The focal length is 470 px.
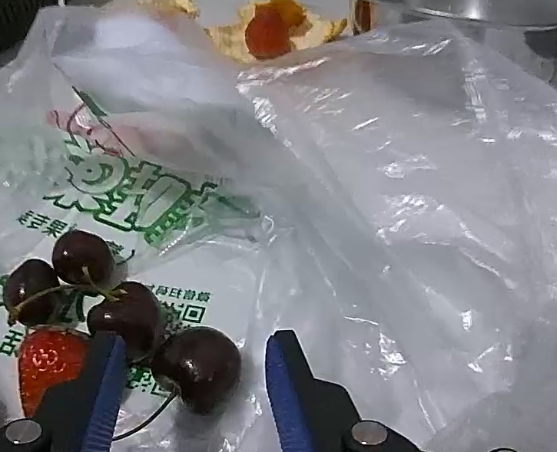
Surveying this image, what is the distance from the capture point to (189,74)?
0.175 metres

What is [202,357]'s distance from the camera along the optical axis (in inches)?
5.58

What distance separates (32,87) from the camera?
0.640 feet

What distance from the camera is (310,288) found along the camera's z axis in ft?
0.538

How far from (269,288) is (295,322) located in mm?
26

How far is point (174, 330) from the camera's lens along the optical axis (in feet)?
0.580

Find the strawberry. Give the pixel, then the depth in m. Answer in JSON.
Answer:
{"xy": [48, 362], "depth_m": 0.134}

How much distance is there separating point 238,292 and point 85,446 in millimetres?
116

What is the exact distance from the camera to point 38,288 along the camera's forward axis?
16.5 cm

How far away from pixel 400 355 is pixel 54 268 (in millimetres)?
140

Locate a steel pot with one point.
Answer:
(470, 17)

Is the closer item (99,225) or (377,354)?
(377,354)

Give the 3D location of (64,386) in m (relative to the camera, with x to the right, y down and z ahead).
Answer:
(-0.045, 0.035, 0.089)

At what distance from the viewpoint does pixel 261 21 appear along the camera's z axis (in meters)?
0.317

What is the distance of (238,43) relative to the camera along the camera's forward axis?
0.332 metres

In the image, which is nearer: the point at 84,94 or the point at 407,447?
the point at 407,447

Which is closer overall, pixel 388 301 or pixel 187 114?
pixel 388 301

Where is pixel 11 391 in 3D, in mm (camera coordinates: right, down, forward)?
(-102, 67, 155)

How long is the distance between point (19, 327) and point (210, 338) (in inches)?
3.71
